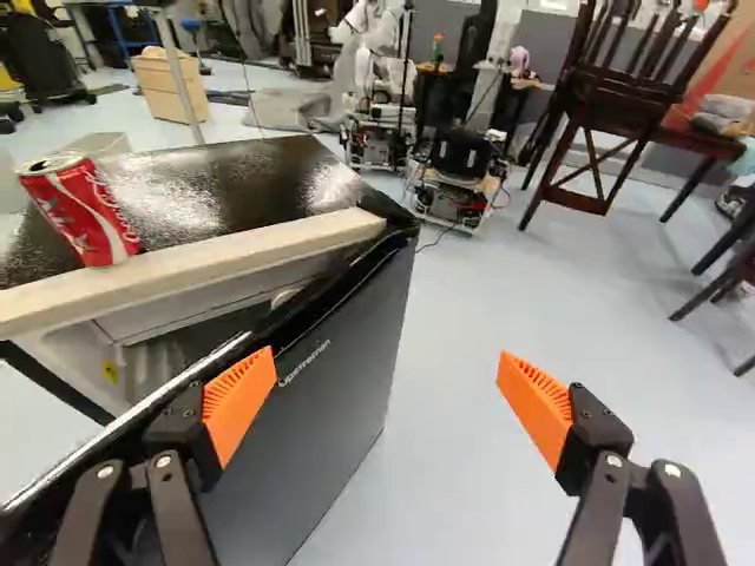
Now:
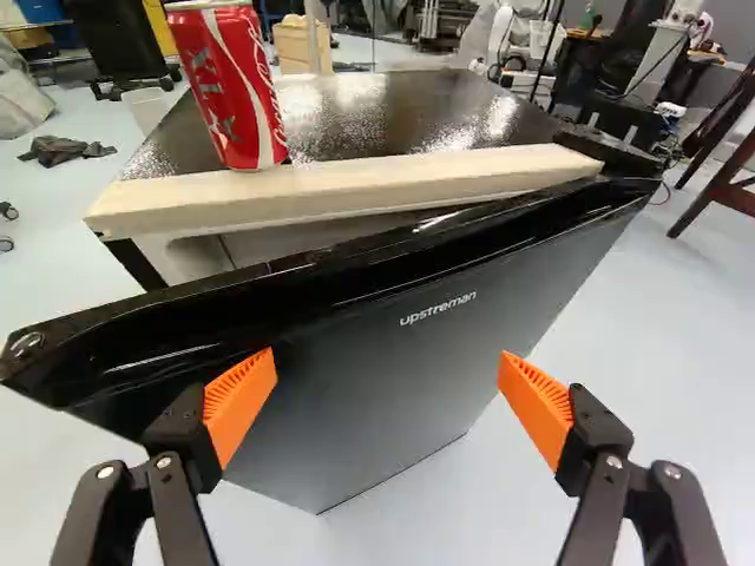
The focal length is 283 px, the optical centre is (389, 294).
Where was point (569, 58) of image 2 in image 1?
[425, 90]
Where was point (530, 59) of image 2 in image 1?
[392, 93]
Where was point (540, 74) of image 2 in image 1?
[402, 106]
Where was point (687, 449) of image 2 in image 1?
hidden
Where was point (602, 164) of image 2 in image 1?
[385, 220]
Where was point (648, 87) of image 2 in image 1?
[480, 117]
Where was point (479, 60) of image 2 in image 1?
[350, 94]
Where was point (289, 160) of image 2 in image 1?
[142, 250]
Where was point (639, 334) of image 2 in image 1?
[506, 311]
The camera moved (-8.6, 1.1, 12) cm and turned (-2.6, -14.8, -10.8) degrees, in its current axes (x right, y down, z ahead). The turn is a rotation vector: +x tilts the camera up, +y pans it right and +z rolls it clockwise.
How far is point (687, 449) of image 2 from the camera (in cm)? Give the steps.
In image 1: hidden, so can't triangulate
Depth ≈ 83.0 cm
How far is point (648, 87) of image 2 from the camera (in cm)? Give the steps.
In image 1: (480, 117)
Lens distortion: too large to triangulate
Depth ≈ 129.8 cm
